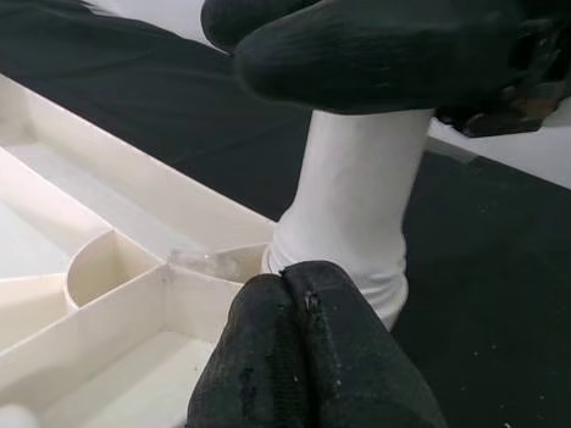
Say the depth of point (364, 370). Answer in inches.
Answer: Somewhere near 2.5 inches.
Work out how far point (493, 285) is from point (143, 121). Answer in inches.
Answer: About 10.4 inches.
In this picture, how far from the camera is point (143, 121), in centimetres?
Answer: Roughly 37.4 centimetres.
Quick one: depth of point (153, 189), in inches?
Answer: Somewhere near 9.8 inches.
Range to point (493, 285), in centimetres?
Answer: The camera is 25.8 centimetres from point (493, 285).
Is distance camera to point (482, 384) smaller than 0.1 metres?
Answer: no
